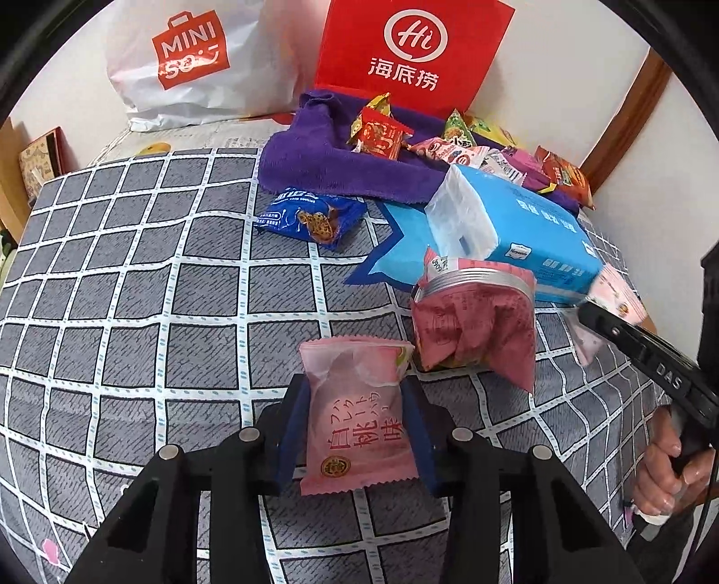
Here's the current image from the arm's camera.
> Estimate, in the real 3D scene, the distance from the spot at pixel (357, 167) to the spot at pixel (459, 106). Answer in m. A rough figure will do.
Approximately 0.27 metres
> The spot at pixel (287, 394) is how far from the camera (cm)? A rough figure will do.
Approximately 10 centimetres
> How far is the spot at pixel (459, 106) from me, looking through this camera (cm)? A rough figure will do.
Approximately 30 centimetres
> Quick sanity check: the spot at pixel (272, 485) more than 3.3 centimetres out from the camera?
Yep
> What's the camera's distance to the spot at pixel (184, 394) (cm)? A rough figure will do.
Approximately 11 centimetres
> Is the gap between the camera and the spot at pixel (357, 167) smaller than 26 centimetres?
Yep
